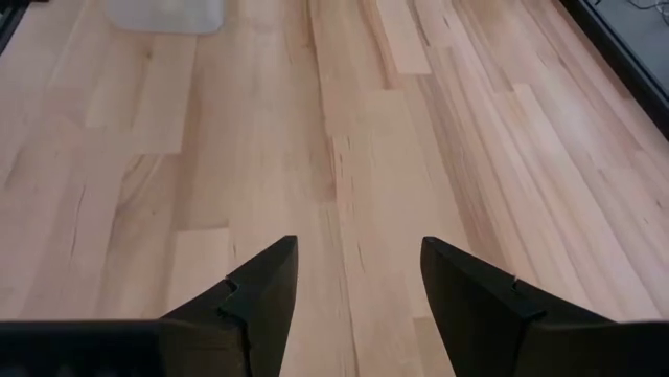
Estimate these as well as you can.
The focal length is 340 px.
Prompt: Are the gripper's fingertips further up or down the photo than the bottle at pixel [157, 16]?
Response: down

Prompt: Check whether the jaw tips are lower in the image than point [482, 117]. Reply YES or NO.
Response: YES

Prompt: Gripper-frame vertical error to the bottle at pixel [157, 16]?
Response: 10.8 centimeters up

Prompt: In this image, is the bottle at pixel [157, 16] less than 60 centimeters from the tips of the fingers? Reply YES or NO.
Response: YES

